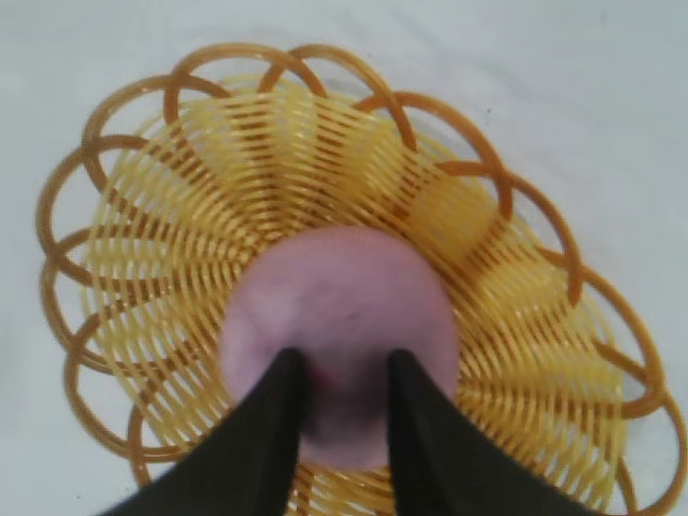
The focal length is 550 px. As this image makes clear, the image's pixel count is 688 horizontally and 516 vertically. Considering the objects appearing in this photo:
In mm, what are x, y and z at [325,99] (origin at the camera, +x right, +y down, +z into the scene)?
(-6, -41, 152)

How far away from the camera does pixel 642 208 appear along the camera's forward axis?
0.512ft

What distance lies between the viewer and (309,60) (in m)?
0.167

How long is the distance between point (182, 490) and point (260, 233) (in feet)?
0.307

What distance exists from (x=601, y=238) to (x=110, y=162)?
14.7 centimetres

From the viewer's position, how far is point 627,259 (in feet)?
0.514

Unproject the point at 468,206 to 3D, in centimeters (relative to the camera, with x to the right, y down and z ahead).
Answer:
(3.3, -1.1, 15.2)

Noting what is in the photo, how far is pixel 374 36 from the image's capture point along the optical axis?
163 mm

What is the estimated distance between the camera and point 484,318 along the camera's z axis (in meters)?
0.152

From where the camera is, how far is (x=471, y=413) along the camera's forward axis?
0.154m

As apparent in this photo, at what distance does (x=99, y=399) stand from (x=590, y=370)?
0.478 ft

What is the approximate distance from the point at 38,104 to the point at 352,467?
14.3 cm

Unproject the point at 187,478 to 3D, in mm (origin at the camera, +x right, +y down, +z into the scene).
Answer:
(-21, 30, 72)

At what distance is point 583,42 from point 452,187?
0.056 meters

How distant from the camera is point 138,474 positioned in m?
0.170

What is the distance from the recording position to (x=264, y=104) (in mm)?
152

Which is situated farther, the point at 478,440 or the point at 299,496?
the point at 299,496

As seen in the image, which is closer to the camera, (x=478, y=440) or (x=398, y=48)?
(x=478, y=440)

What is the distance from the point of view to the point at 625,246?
0.514 ft

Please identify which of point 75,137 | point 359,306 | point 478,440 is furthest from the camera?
point 75,137

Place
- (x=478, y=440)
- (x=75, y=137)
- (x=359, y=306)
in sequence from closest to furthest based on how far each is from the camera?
(x=478, y=440), (x=359, y=306), (x=75, y=137)

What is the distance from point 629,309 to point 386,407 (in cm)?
8.1

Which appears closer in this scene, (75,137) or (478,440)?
(478,440)
